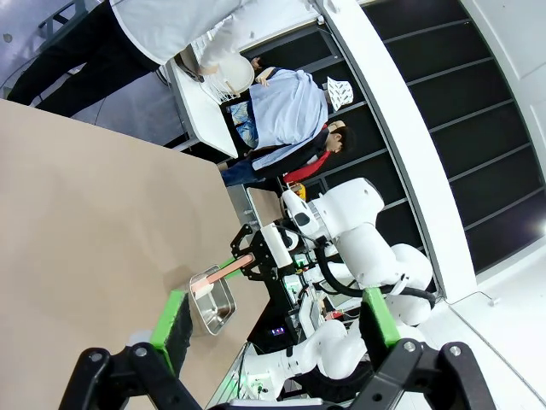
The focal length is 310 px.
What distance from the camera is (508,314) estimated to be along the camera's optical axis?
288.1 cm

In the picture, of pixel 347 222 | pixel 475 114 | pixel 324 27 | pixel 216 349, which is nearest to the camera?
pixel 347 222

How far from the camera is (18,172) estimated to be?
31.8cm

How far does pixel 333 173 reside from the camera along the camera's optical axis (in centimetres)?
434.7

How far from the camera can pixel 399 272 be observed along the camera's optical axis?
2.034ft

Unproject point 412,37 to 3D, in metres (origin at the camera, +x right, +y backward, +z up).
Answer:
(2.088, -3.793, 2.564)

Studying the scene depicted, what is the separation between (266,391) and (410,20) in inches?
195.79

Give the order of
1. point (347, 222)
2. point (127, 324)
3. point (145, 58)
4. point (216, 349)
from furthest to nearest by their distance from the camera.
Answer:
point (145, 58), point (216, 349), point (347, 222), point (127, 324)

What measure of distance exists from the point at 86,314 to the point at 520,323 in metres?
4.05

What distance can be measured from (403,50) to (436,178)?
6.258 ft

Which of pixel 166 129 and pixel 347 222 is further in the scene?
pixel 166 129

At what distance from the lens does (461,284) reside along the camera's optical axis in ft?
12.56

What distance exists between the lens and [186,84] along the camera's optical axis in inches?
50.10

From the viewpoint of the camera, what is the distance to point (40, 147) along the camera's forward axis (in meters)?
0.37

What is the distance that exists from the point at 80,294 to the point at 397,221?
4.41 m

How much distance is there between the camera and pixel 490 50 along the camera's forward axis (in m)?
3.57

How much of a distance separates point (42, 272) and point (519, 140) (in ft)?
17.64

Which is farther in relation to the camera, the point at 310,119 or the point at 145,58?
the point at 310,119

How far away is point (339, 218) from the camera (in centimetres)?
57.8

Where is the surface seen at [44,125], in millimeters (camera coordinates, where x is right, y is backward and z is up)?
(-364, -389, 135)

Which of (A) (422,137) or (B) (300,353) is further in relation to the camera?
(A) (422,137)

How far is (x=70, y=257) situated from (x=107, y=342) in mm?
131

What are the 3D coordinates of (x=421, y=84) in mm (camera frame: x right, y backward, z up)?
(2122, -3829, 1788)
